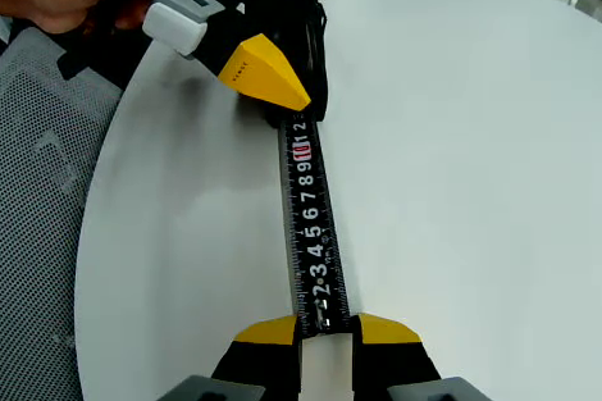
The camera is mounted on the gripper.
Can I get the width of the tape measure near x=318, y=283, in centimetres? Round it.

2cm

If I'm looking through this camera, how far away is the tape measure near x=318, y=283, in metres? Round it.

0.11m

